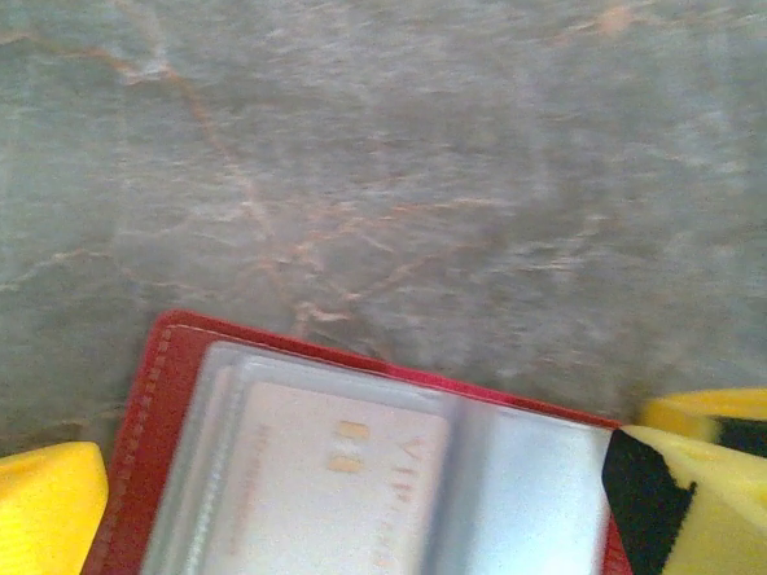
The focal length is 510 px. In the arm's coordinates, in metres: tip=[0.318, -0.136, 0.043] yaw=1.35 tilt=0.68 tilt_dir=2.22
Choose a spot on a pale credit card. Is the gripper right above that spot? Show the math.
Pale credit card: pixel (340, 472)
Spot straight below the gripper: (304, 424)
Error right in the image ~ 0.008 m
Error up in the image ~ -0.012 m
Image right, in the arm's axes = (cos(yaw), sin(yaw)) = (cos(1.35), sin(1.35)) = (0.219, 0.976)
Image up, in the arm's axes = (-sin(yaw), cos(yaw)) = (-0.976, 0.219)
Move = error right * image right + error up * image up = 0.008 * (0.219, 0.976) + (-0.012) * (-0.976, 0.219) = (0.013, 0.005) m
Goal = tip + move = (0.318, -0.136) + (0.013, 0.005) = (0.331, -0.131) m
Distance to move = sqrt(0.013**2 + 0.005**2) = 0.014 m
Lined up (within 0.02 m)? 0.014 < 0.02, so yes
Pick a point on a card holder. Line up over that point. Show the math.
Card holder: pixel (171, 368)
Spot straight below the gripper: (304, 424)
Error right in the image ~ -0.028 m
Error up in the image ~ 0.013 m
Image right, in the arm's axes = (cos(yaw), sin(yaw)) = (cos(1.35), sin(1.35)) = (0.219, 0.976)
Image up, in the arm's axes = (-sin(yaw), cos(yaw)) = (-0.976, 0.219)
Move = error right * image right + error up * image up = -0.028 * (0.219, 0.976) + 0.013 * (-0.976, 0.219) = (-0.019, -0.024) m
Goal = tip + move = (0.318, -0.136) + (-0.019, -0.024) = (0.299, -0.160) m
Distance to move = sqrt((-0.019)**2 + (-0.024)**2) = 0.031 m
Lined up to begin with (within 0.02 m)? 0.031 >= 0.02, so no
